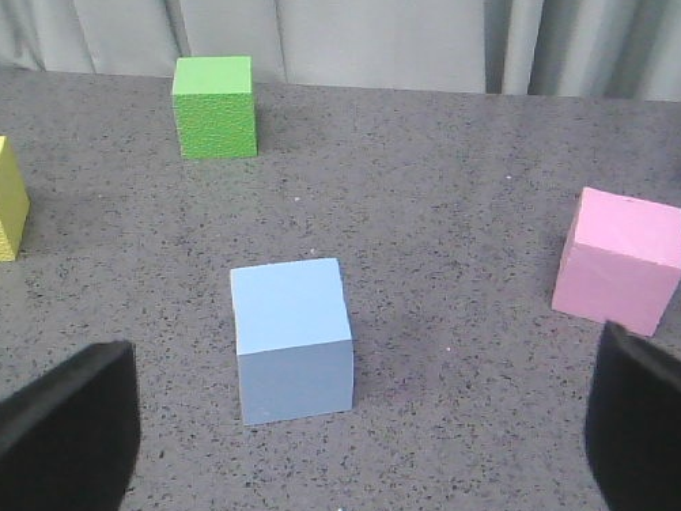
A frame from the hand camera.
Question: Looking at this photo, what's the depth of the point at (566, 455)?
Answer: 35.6 centimetres

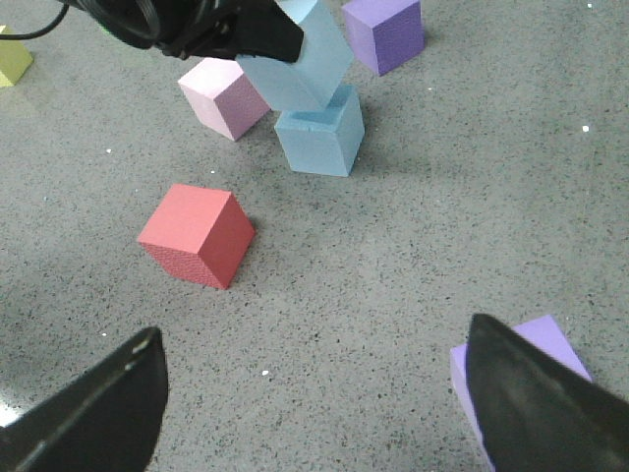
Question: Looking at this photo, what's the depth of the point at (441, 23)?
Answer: 56.2 centimetres

